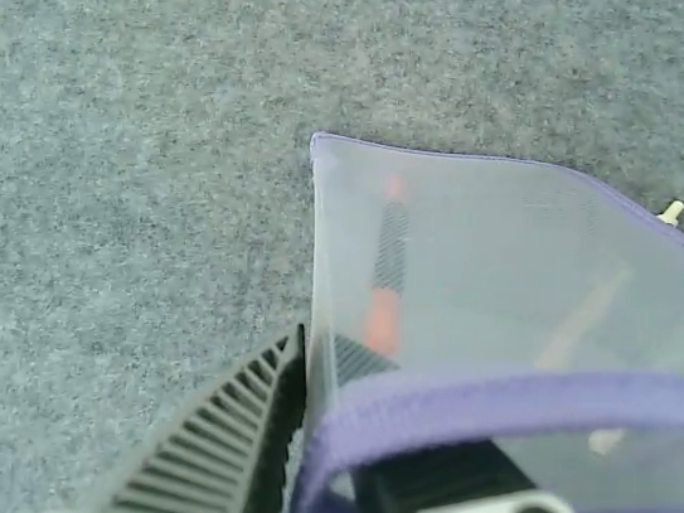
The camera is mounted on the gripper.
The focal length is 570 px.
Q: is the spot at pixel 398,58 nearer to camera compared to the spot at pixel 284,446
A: No.
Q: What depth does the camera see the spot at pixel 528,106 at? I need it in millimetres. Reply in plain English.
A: Maybe 291 mm.
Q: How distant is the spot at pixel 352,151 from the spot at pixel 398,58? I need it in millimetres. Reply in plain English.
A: Somewhere around 58 mm.
